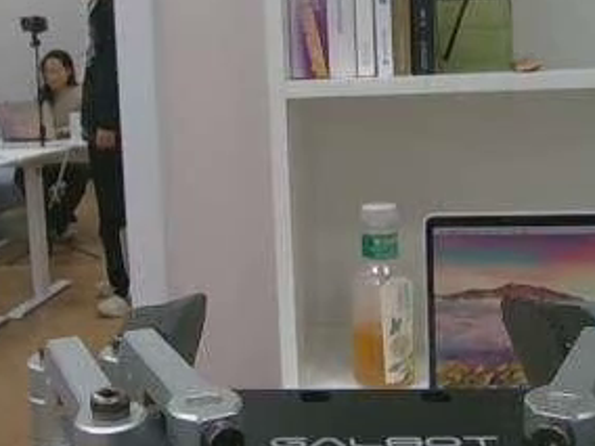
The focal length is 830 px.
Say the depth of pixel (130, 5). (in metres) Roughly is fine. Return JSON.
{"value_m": 1.10}
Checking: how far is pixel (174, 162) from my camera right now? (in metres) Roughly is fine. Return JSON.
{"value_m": 1.16}
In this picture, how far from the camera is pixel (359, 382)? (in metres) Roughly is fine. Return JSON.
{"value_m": 0.94}
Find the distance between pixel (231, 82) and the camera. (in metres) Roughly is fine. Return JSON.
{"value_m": 1.12}
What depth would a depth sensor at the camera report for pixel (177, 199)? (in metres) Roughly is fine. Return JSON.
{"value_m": 1.17}
